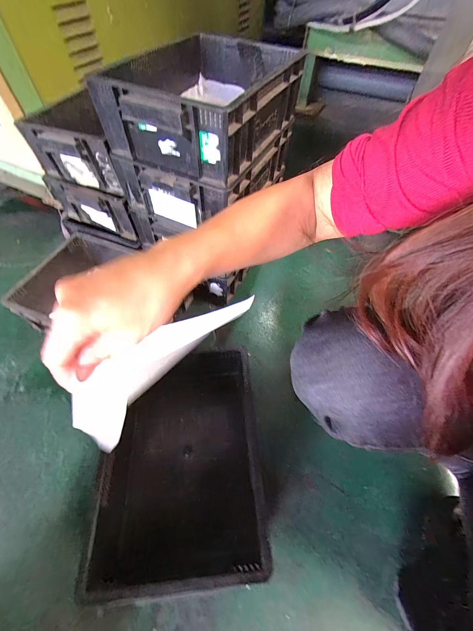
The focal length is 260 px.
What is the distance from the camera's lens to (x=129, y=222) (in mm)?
614

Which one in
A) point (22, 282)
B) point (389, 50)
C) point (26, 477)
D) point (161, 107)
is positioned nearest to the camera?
point (161, 107)

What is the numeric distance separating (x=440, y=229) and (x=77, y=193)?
69.9cm

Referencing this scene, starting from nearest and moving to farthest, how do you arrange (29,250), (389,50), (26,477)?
1. (26,477)
2. (29,250)
3. (389,50)

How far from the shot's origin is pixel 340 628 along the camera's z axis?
38.9cm

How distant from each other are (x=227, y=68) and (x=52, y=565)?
101.9cm

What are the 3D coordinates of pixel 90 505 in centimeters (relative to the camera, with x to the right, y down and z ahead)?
(-26.7, 34.7, 48.2)

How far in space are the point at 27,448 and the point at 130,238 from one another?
0.497m

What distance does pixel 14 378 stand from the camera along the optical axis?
0.592 m

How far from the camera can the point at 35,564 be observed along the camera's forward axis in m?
0.425

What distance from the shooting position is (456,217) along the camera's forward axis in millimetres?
174

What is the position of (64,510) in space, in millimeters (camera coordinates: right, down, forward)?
(-306, 347, 467)

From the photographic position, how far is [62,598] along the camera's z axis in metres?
0.404

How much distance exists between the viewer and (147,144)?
1.421 ft

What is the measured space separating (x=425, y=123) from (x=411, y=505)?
573 millimetres

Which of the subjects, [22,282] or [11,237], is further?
[11,237]

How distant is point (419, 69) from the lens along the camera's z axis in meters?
1.312

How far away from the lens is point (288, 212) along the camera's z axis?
0.863 ft

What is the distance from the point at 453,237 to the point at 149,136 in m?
0.441

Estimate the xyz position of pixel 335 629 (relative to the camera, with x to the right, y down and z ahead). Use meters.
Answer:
(0.146, 0.463, 0.389)

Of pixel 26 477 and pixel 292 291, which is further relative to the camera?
pixel 292 291

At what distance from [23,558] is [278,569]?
1.354ft
